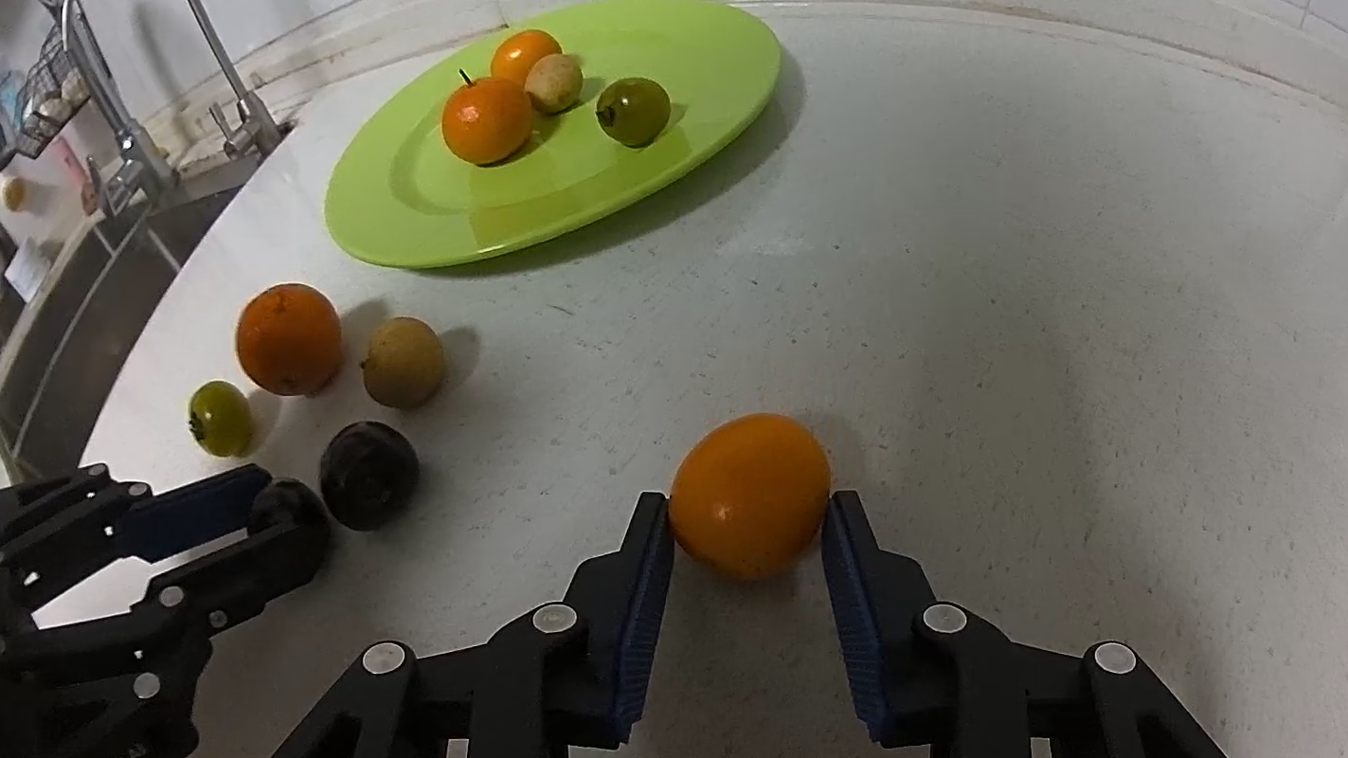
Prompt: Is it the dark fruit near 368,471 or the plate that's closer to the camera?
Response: dark fruit

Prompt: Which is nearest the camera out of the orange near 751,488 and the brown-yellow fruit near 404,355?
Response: orange

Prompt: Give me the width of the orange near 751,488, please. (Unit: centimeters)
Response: 2.9

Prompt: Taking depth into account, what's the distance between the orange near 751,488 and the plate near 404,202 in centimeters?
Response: 20.0

